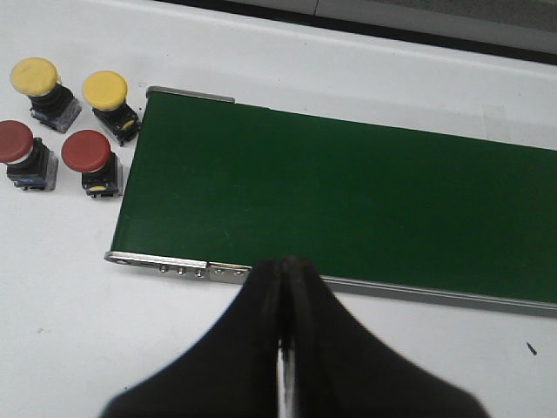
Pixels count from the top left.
Prompt: If the yellow button at (105, 87) were shoved to the left across the picture, would it head toward the middle or the edge? Answer in JSON.
Response: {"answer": "the edge"}

Prompt: If the yellow button at (105, 87) were shoved to the left across the picture, would it head toward the middle or the edge? Answer in JSON.
Response: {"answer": "the edge"}

Prompt: If this photo were rotated 180 degrees, which would then sit nearer the top edge, the yellow button at (105, 87) or the red button at (85, 150)? Answer in JSON.
Response: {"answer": "the red button"}

